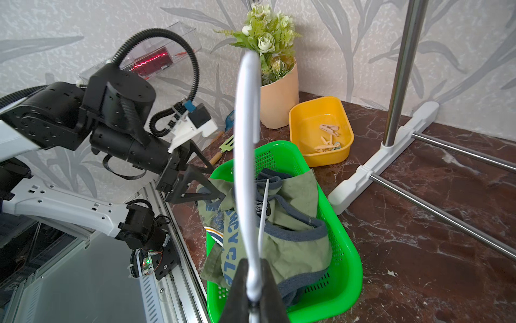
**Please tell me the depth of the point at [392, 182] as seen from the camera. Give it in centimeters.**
43.0 cm

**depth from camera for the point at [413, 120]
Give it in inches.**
18.2 in

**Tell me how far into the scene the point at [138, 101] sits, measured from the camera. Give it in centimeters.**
23.7 cm

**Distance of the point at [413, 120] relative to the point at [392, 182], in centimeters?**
16.8 cm

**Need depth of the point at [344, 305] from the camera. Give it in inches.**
9.9 in

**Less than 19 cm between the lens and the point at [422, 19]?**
No

